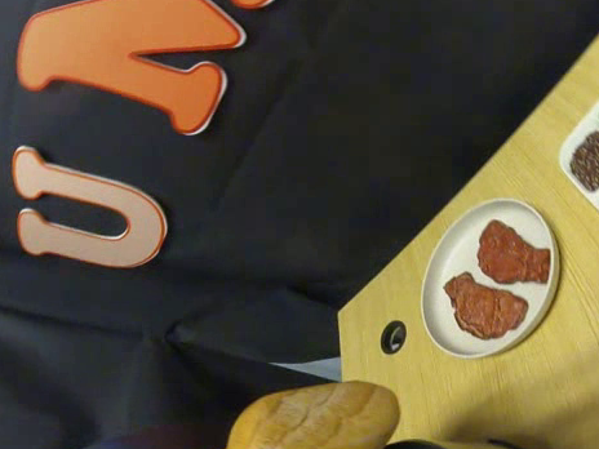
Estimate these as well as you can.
**Question:** The spot at [280, 111] is how far from the camera? Measure in millimetres. Roughly is fine. Answer in JSON.
**Answer:** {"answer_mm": 552}

**Question:** How long would a straight line from the spot at [280, 111] to the spot at [125, 381] be? Measure in millimetres. Roughly is fine. Answer in JSON.
**Answer:** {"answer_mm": 914}

**Question:** Estimate how far the spot at [350, 306] lies from the spot at [435, 234] in the physical scene. Measure in millimetres. Roughly is fine. Answer in JSON.
**Answer:** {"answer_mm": 263}

**Question:** Give me the range from the camera to the spot at [350, 306]. Measure in millimetres. Roughly is fine. Answer in JSON.
**Answer:** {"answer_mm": 806}

**Question:** Taking 200 millimeters as the threshold, is the spot at [218, 141] beyond it from the camera? Answer in JSON.
**Answer:** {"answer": true}

**Question:** Estimate how far from the lens the spot at [447, 34] is. Measure in millimetres. Roughly is fine. Answer in JSON.
**Answer:** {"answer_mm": 464}

**Question:** What's the camera's distance to the spot at [133, 132]? Measure in millimetres. Roughly is fine. Answer in JSON.
**Answer:** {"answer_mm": 564}

